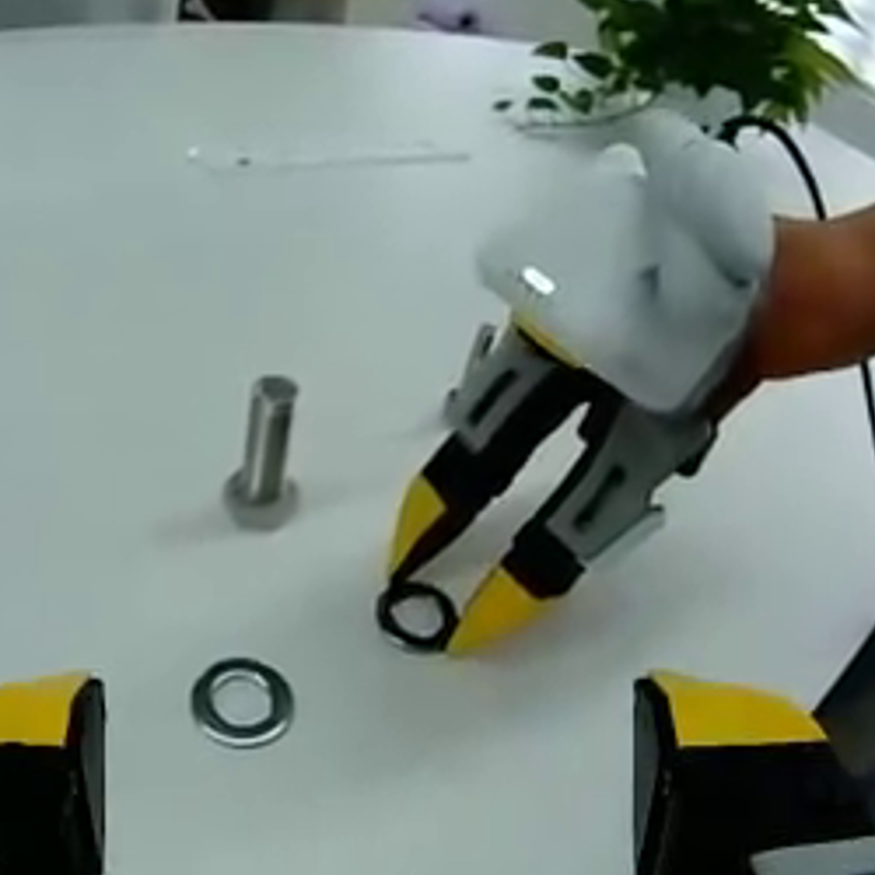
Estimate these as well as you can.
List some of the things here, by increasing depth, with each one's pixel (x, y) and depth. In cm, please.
silver metal washer: [264, 677]; 25.9 cm
silver metal bolt: [260, 495]; 31.3 cm

